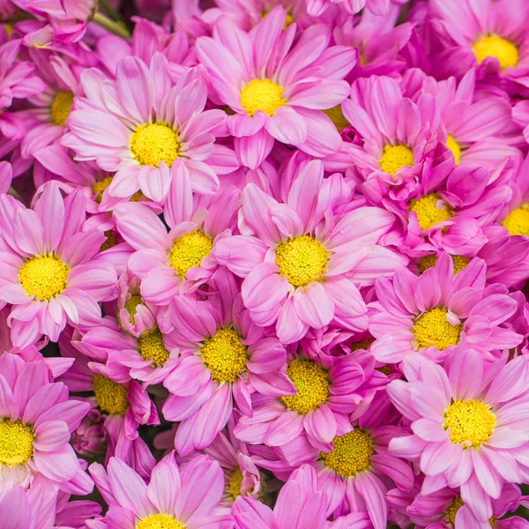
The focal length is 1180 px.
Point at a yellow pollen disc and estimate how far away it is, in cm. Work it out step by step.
Pixel: (225, 355)
Opposite edges: (222, 329), (227, 381)
Apparent span = √((227 - 222)² + (381 - 329)²) = 52 px
Real span ≈ 1.5 cm
Distance = focal length × real span / apparent span = 1180 × 1.5 / 52 = 34.0 cm
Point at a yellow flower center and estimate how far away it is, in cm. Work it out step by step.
Pixel: (307, 385)
Opposite edges: (305, 414), (308, 360)
Apparent span = √((308 - 305)² + (414 - 360)²) = 54 px
Real span ≈ 1.6 cm
Distance = focal length × real span / apparent span = 1180 × 1.6 / 54 = 35.0 cm
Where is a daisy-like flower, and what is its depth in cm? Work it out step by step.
Pixel: (307, 256)
Opposite edges: (243, 277), (393, 220)
Apparent span = √((393 - 243)² + (277 - 220)²) = 160 px
Real span ≈ 4.6 cm
Distance = focal length × real span / apparent span = 1180 × 4.6 / 160 = 33.9 cm
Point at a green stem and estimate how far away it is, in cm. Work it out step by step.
Pixel: (111, 26)
Opposite edges: (93, 15), (130, 36)
Apparent span = √((130 - 93)² + (36 - 15)²) = 43 px
Real span ≈ 1.4 cm
Distance = focal length × real span / apparent span = 1180 × 1.4 / 43 = 38.4 cm
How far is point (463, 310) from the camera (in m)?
0.341
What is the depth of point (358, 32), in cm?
37.8
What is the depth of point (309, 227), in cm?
34.5
